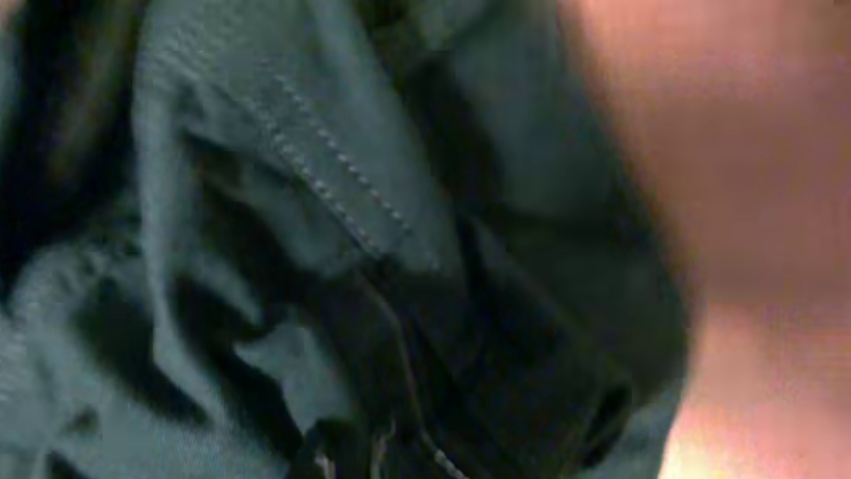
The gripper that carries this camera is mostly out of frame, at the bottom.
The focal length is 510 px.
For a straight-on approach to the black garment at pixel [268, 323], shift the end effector 2.3 centimetres to the left and 0.1 centimetres up.
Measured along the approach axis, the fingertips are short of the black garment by 5.2 centimetres.
